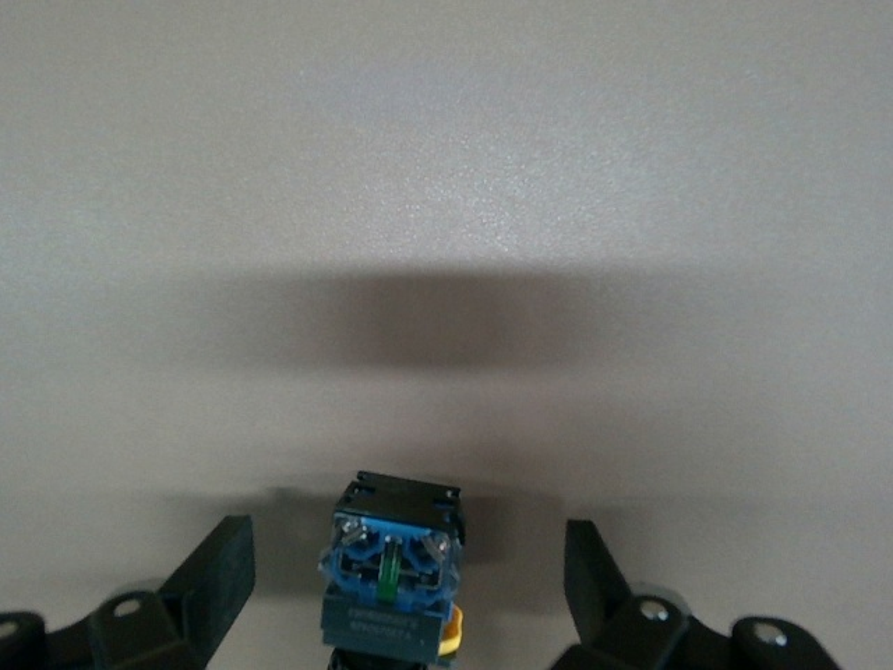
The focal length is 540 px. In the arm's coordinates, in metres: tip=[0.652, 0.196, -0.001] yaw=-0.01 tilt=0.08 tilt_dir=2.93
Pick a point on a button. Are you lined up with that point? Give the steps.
Button: pixel (391, 570)
Where the gripper would land: (414, 533)
Gap right in the image ≈ -0.003 m
Gap up in the image ≈ 0.003 m
Image right, in the arm's axes = (cos(yaw), sin(yaw)) = (cos(-0.01), sin(-0.01)) = (1.000, -0.010)
Image up, in the arm's axes = (-sin(yaw), cos(yaw)) = (0.010, 1.000)
Move = gap right × image right + gap up × image up = -0.003 × (1.000, -0.010) + 0.003 × (0.010, 1.000) = (-0.003, 0.003) m
Goal = tip + move = (0.652, 0.196) + (-0.003, 0.003) = (0.649, 0.199) m
Distance to move = √((-0.003)² + 0.003²) = 0.004 m
Lined up (within 0.02 m)? 0.004 < 0.02, so yes
